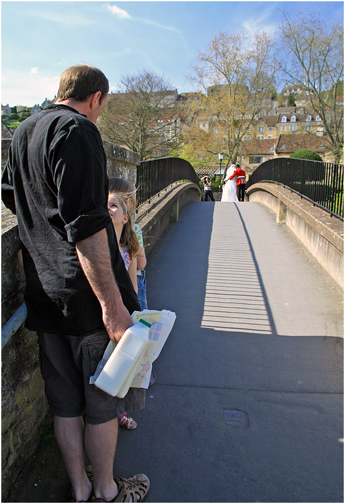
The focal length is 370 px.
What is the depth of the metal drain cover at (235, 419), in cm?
271.0
